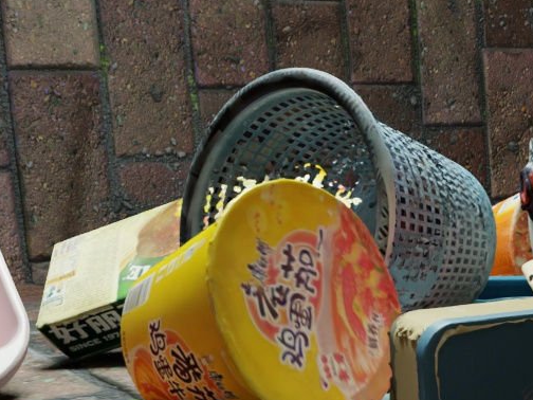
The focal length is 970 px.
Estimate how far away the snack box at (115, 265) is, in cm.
92.8
